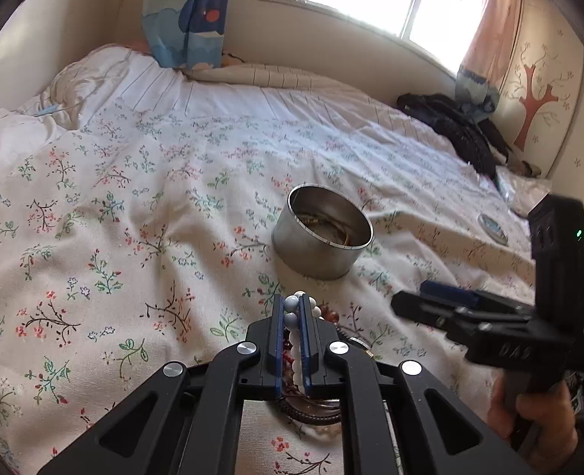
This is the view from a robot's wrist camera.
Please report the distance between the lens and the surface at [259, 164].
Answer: Its depth is about 13.5 inches.
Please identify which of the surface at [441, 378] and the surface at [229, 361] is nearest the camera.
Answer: Closer: the surface at [229, 361]
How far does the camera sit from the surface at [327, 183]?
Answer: The surface at [327, 183] sits about 14.0 inches away.
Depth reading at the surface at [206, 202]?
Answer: Around 9.9 inches.
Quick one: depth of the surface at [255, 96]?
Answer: Roughly 25.3 inches.
